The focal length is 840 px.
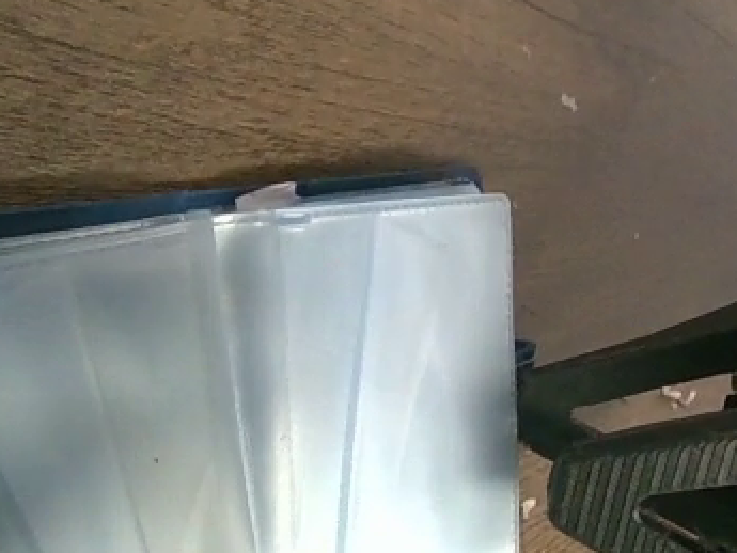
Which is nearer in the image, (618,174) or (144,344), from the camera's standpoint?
(144,344)

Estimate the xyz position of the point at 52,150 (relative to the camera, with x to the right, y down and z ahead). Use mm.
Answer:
(-40, -16, 107)

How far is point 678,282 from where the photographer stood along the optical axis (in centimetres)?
29.6

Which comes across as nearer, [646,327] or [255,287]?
[255,287]

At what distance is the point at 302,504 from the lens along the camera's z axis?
0.128m

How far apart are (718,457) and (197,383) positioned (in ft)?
0.290

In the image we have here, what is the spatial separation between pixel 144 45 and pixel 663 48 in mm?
205

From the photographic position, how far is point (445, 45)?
175mm

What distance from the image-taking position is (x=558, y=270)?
0.221 metres

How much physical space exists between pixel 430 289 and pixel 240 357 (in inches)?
1.60

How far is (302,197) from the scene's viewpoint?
13.5cm

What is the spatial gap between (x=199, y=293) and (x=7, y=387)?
29 mm

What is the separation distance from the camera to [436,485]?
0.488 feet

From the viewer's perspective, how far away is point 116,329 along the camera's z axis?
10.2 cm

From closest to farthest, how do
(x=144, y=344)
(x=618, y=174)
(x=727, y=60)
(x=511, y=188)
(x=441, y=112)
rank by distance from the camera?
(x=144, y=344) < (x=441, y=112) < (x=511, y=188) < (x=618, y=174) < (x=727, y=60)

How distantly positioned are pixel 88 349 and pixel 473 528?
88 mm

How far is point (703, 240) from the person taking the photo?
316mm

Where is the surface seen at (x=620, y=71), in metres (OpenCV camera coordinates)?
(0.073, -0.059, 0.248)

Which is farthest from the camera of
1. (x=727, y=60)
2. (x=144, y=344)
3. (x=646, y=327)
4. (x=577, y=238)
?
(x=727, y=60)

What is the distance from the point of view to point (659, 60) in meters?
0.271

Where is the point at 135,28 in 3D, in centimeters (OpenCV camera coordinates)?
(-3.2, -3.4, 11.6)

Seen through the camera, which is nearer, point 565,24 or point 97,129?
point 97,129

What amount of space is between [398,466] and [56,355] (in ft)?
0.218
